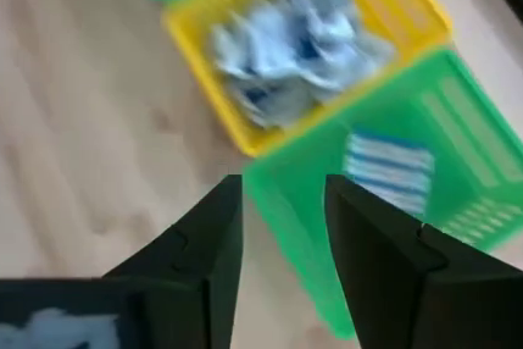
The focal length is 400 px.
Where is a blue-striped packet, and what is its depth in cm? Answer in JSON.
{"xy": [389, 172], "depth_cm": 28.5}
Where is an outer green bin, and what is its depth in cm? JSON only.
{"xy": [452, 143], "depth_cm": 27.9}
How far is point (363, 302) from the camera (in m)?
0.088
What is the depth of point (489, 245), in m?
0.219
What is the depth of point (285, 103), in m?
0.280
